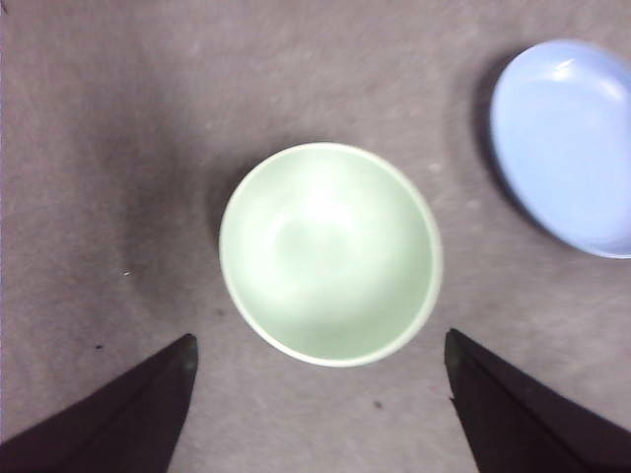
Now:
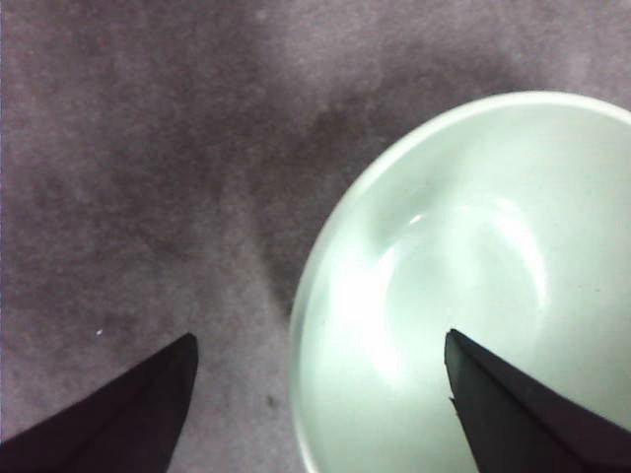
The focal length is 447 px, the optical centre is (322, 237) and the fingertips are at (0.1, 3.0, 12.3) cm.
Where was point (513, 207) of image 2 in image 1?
[335, 202]
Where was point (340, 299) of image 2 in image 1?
[249, 243]
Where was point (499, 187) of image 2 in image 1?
[325, 191]
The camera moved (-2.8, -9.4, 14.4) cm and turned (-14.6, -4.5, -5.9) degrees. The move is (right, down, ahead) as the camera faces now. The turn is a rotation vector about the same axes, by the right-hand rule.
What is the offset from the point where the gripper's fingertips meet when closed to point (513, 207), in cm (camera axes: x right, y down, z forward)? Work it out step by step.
In image 1: (335, 202)
Lens distortion: small
With the camera's turn undone = (335, 202) rotated by (14.6, 4.5, 5.9) degrees = (382, 86)
Shift in x = 382 - 513 = -131 px
Pixels from centre = 382 - 322 = 60 px
Depth = (focal length * move right - pixels from centre * move ahead) / shift = (447 * (-2.8) - 60 * 14.4) / (-131) = (-1251.6 - 864) / (-131) = -2115.6 / (-131) = 16.1 cm
Right of the camera = (x - centre x) * depth / focal length = (513 - 322) * 16.1 / 447 = 6.9 cm
Down from the camera = (y - centre y) * depth / focal length = (207 - 237) * 16.1 / 447 = -1.1 cm
From the fingertips = (right, down, depth) - fingertips = (6.9, -1.1, 16.1) - (0.1, 3.0, 12.3) = (6.8, -4.1, 3.8) cm
Between the fingers? no
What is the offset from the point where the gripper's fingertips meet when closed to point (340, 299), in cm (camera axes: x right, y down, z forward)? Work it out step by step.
In image 1: (249, 243)
Lens distortion: small
With the camera's turn undone = (249, 243) rotated by (14.6, 4.5, 5.9) degrees = (289, 122)
Shift in y = 122 - 299 = -177 px
Pixels from centre = 122 - 237 = -115 px
Depth = (focal length * move down - pixels from centre * move ahead) / shift = (447 * (-9.4) - (-115) * 14.4) / (-177) = (-4201.8 - (-1656)) / (-177) = -2545.8 / (-177) = 14.4 cm
Right of the camera = (x - centre x) * depth / focal length = (340 - 322) * 14.4 / 447 = 0.6 cm
Down from the camera = (y - centre y) * depth / focal length = (299 - 237) * 14.4 / 447 = 2.0 cm
From the fingertips = (right, down, depth) - fingertips = (0.6, 2.0, 14.4) - (0.1, 3.0, 12.3) = (0.5, -1.0, 2.1) cm
Between the fingers? no
